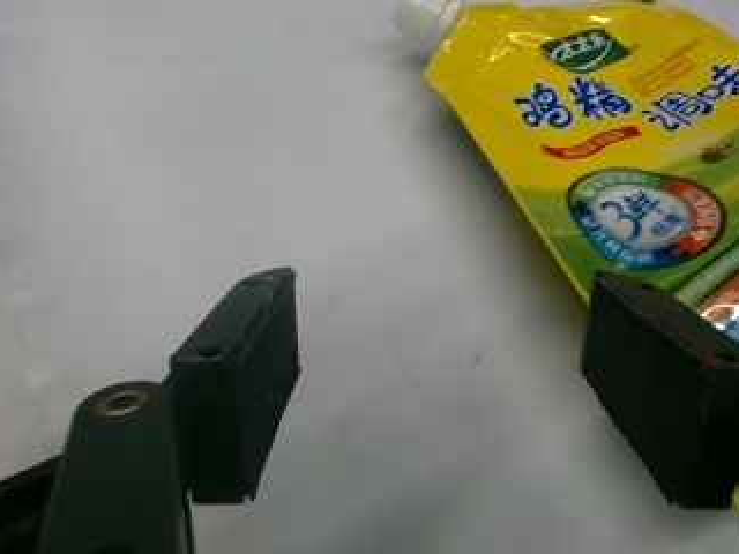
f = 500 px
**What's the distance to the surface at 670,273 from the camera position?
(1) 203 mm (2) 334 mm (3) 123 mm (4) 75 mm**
3

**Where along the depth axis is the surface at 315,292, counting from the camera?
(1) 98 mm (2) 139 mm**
2

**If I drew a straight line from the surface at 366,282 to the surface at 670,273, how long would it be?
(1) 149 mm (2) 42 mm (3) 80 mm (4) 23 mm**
3

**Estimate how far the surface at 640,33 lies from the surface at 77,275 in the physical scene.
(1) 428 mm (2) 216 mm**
2

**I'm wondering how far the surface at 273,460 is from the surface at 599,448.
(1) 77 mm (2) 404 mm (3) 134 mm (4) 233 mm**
1

